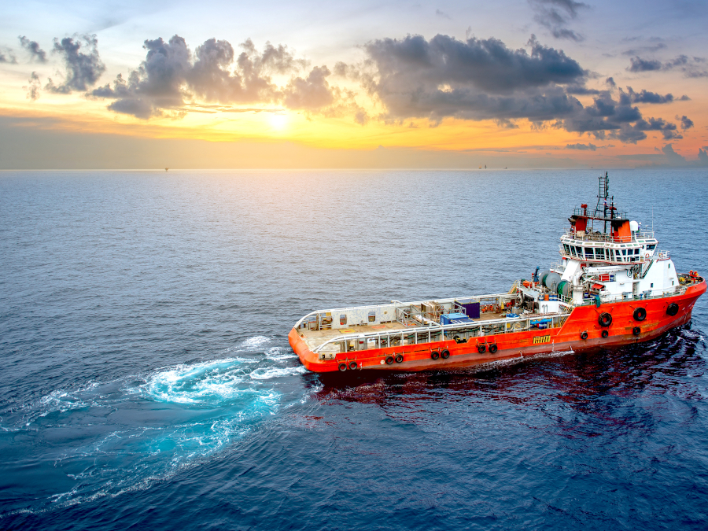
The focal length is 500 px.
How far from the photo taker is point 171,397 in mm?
39914

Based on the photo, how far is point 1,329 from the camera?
2128 inches

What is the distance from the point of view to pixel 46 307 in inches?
2456

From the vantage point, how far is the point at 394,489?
30.1m

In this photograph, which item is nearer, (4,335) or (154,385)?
(154,385)

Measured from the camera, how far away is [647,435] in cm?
3627

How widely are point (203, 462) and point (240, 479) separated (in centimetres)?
309

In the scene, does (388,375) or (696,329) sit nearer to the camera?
(388,375)

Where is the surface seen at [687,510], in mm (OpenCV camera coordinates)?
(18948, 13942, 28520)

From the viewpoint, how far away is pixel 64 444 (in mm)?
33157

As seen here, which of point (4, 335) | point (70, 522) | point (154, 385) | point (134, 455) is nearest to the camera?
point (70, 522)

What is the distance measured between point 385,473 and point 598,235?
3801 cm

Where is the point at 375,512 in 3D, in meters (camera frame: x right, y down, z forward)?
(1.22, 13.98, 28.17)

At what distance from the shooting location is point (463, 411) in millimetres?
39750

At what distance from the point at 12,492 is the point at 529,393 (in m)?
37.7

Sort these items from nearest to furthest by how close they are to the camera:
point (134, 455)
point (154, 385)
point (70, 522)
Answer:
1. point (70, 522)
2. point (134, 455)
3. point (154, 385)

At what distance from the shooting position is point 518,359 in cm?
4996

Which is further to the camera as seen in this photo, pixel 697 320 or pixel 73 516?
pixel 697 320

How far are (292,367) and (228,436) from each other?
12.0 metres

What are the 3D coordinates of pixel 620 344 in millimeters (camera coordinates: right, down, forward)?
(28228, 8362, 53190)

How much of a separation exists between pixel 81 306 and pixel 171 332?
17.2 meters

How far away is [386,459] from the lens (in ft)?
109

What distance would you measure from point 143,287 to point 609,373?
201ft
